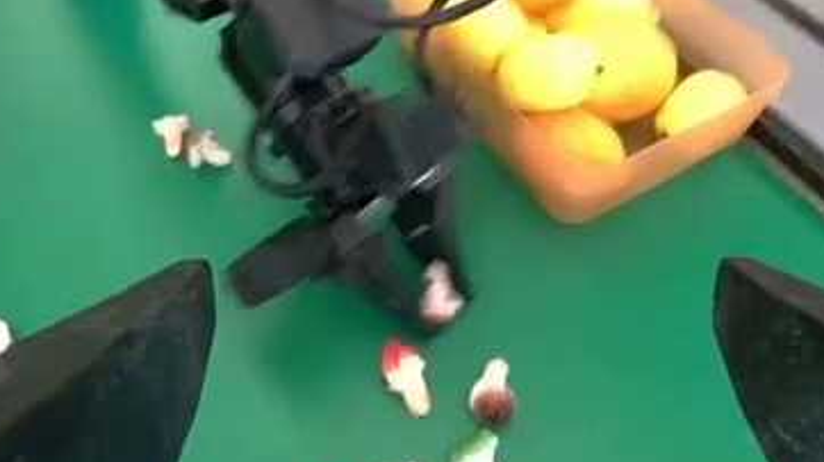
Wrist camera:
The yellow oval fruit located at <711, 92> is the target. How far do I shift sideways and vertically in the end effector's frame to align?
7.9 in to the right and 2.8 in down
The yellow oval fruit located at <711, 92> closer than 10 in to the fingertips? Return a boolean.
False
